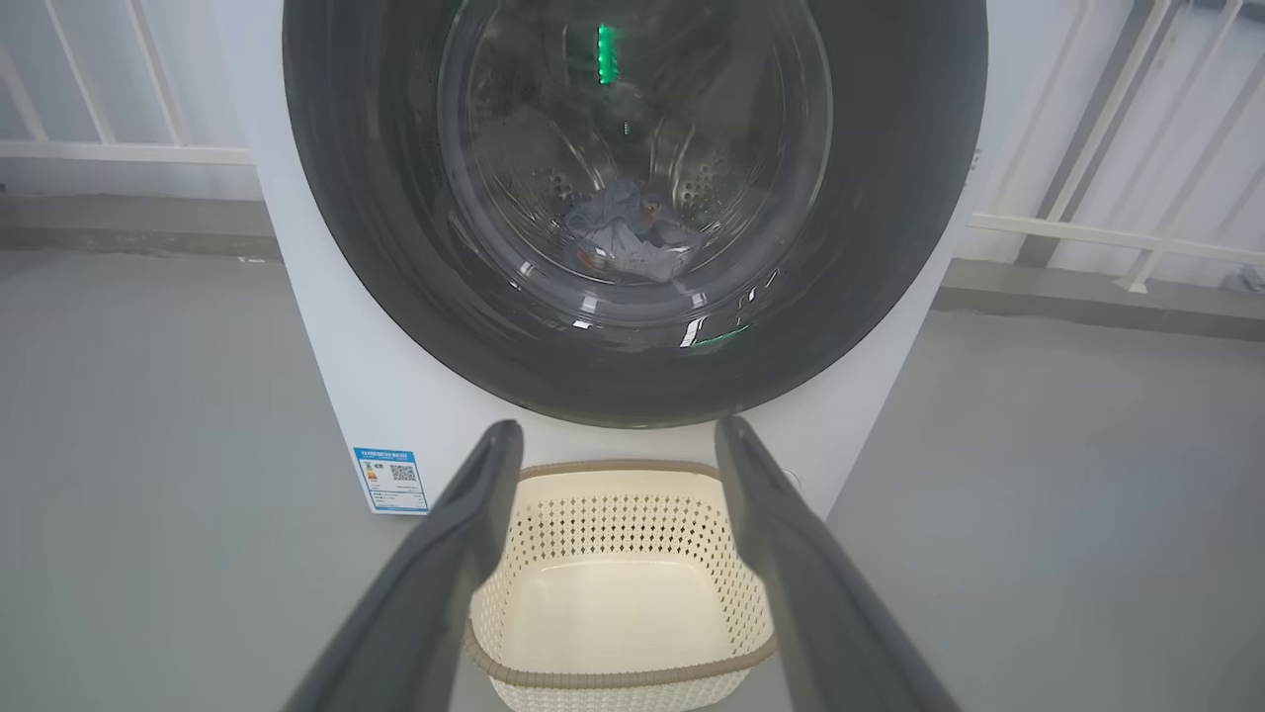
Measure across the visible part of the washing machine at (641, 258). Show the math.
True span ~ 57.4 cm
Endpoints: (284, 258), (949, 258)
Apparent span = 949 - 284 = 665 px
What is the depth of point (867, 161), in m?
0.338
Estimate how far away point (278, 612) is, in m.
0.503
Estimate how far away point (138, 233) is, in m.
1.046
